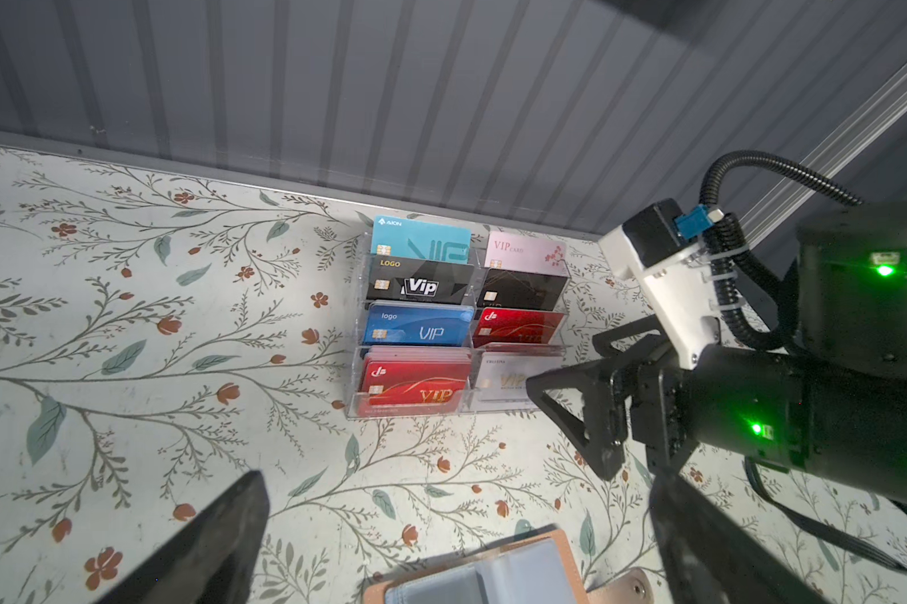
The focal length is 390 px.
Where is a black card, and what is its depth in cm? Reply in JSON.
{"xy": [400, 278], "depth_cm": 31.2}
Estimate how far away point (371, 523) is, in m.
0.271
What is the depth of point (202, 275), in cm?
34.4
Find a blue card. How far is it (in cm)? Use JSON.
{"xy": [408, 238], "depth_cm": 31.9}
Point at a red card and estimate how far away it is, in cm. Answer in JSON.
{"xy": [503, 323], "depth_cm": 34.8}
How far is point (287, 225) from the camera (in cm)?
41.6
